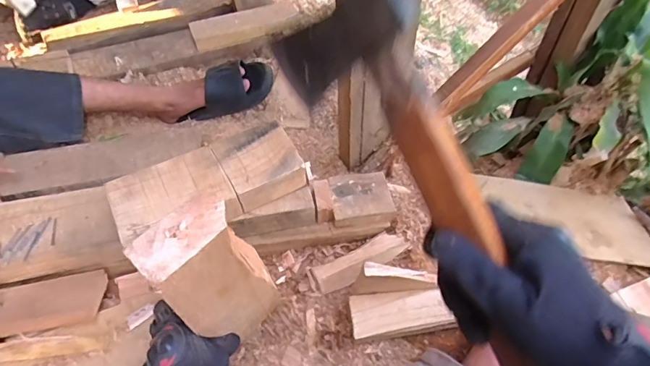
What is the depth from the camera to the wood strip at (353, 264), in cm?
71.0
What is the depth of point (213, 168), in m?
0.650
